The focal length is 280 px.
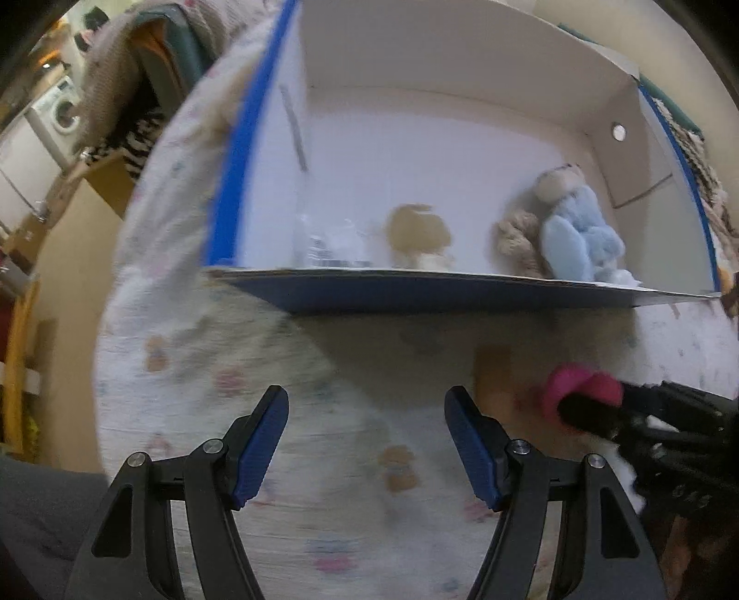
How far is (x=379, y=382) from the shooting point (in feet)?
0.526

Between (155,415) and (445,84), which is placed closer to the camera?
(155,415)

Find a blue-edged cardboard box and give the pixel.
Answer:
(462,296)

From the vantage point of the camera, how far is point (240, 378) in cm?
15.6

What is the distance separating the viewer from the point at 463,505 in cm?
13.1

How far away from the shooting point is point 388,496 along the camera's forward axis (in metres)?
0.134

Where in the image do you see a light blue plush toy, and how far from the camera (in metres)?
[578, 236], 0.148 metres

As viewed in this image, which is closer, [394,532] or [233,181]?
[233,181]

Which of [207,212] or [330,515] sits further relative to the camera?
[207,212]

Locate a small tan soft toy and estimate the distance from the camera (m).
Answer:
(418,236), 0.171 m

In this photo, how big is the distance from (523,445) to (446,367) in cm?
9.5

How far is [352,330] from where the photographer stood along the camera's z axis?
0.170 m

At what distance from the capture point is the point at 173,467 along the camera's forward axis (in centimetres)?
6.3

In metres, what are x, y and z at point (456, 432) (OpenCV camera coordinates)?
(0.034, 0.044, 0.097)

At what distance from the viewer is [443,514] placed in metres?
0.129

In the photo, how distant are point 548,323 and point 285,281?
188 mm

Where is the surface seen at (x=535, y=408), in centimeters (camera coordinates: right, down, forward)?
(11.1, 6.2, 15.6)

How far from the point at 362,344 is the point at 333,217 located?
89 millimetres

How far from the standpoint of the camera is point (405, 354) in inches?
6.59

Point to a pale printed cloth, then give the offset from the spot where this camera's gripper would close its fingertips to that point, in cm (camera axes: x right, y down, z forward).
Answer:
(194, 369), offset (-10.9, 0.1, 2.5)

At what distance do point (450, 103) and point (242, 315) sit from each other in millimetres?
260
